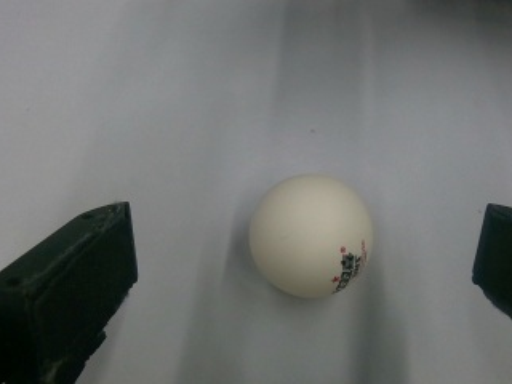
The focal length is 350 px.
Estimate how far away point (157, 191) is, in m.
0.148
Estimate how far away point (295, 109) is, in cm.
16.8
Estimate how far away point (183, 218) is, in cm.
14.3
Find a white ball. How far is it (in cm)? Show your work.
Pixel: (312, 223)
Opposite edges: (250, 236), (372, 236)
Apparent size = 372 - 250 = 122 px
Physical size ≈ 3.7 cm
Depth = focal length * physical size / apparent size = 350 * 3.7 / 122 = 10.6 cm
